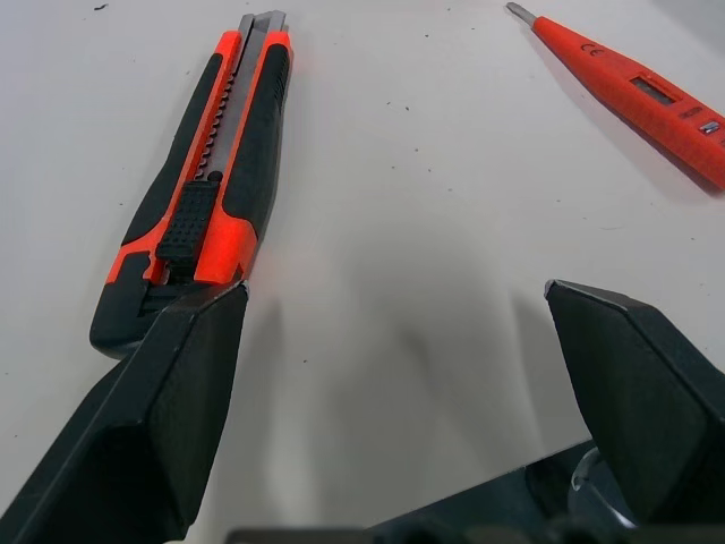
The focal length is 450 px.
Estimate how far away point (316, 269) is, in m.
0.130
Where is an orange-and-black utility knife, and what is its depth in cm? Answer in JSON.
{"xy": [199, 220], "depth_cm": 12.6}
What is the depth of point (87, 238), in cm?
13.3
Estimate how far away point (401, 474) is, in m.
0.106
